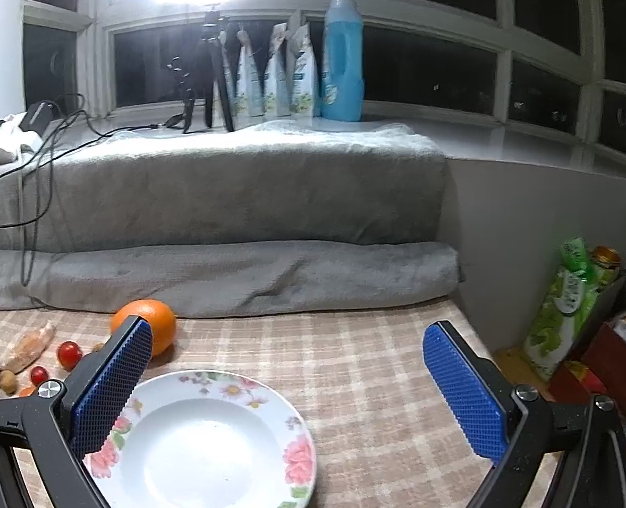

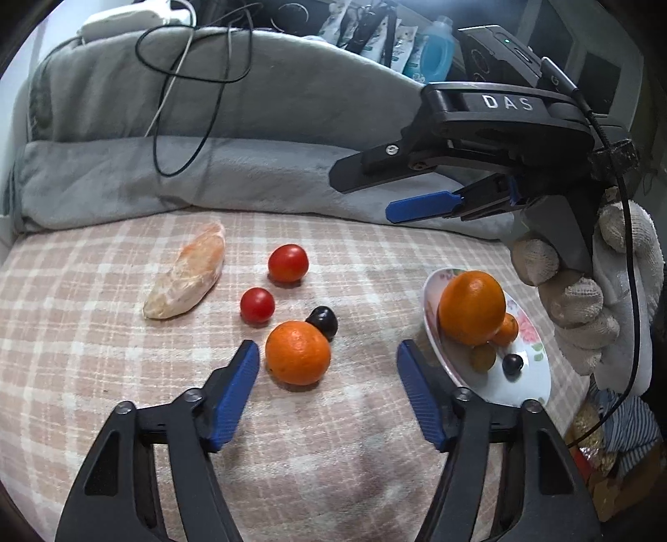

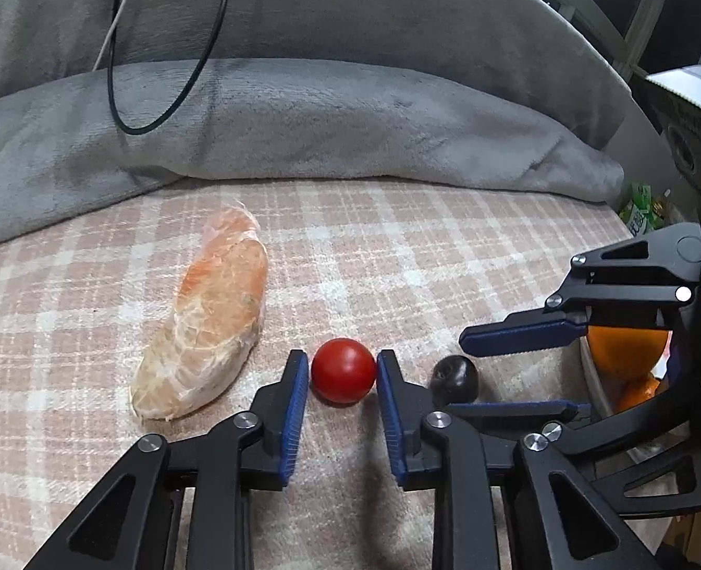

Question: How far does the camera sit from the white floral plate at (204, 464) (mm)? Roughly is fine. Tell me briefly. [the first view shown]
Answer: Looks like 218 mm.

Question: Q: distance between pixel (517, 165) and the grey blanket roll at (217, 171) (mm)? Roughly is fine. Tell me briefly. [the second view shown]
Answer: roughly 246 mm

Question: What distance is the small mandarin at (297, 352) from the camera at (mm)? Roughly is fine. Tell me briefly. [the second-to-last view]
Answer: Looks like 139 mm.

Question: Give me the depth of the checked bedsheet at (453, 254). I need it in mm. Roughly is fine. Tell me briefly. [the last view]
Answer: 198 mm, roughly.

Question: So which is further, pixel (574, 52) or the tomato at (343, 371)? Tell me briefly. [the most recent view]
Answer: pixel (574, 52)

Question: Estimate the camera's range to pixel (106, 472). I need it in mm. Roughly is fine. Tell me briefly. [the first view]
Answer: Roughly 172 mm.

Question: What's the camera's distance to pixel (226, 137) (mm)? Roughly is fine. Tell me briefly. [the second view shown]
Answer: The camera is 242 mm from pixel (226, 137).

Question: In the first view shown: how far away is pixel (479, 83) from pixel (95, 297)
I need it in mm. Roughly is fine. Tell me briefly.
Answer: Best guess: 1449 mm.

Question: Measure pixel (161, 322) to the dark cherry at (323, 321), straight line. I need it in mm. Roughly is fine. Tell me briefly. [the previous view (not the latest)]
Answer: About 117 mm, straight-line.

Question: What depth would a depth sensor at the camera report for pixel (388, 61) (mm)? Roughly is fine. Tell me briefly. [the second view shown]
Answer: Maybe 322 mm.

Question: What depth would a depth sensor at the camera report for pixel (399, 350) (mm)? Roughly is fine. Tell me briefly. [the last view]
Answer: Approximately 146 mm.

